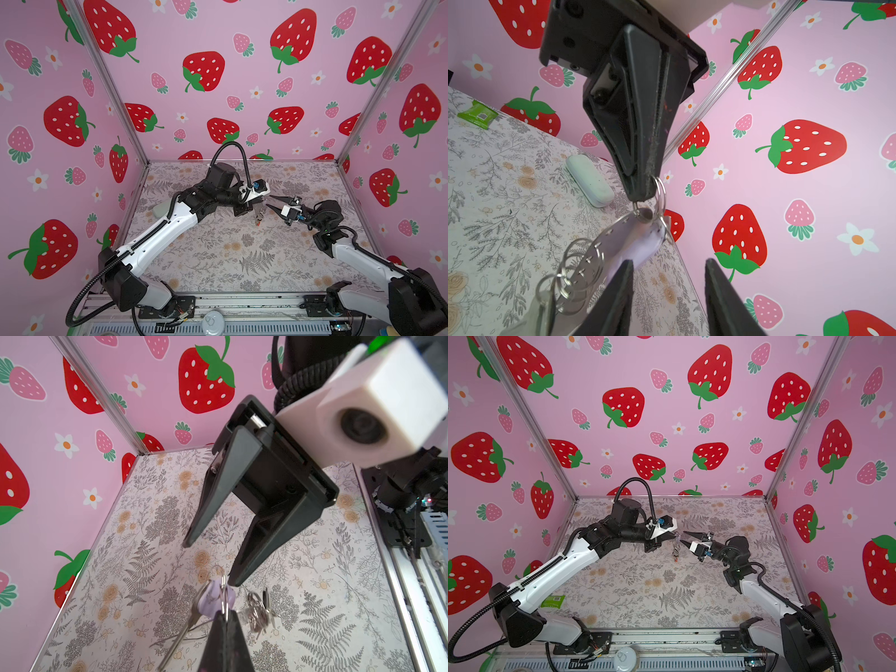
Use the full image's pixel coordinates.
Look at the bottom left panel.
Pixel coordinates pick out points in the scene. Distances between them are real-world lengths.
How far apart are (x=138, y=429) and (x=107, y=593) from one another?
0.55 meters

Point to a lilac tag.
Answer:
(215, 599)

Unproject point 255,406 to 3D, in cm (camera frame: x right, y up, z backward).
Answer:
(2.3, 6.6, -13.9)

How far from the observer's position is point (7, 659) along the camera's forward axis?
38.7 centimetres

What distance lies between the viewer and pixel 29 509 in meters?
0.45

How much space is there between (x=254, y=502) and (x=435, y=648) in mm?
370

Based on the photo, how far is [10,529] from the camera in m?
0.41

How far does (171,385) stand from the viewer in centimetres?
58.9

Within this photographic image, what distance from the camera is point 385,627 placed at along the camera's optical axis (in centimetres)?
29.8

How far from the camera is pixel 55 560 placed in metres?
0.49

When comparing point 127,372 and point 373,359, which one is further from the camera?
point 127,372

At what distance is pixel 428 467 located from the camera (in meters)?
0.29

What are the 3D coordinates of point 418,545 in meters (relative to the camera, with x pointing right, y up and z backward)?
(0.359, -0.071, -0.337)

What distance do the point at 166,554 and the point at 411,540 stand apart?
1.701 feet

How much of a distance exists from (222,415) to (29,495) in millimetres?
554

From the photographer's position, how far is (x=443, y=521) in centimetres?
36.2

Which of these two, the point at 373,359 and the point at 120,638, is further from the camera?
the point at 120,638

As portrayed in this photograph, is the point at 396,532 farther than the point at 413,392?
Yes
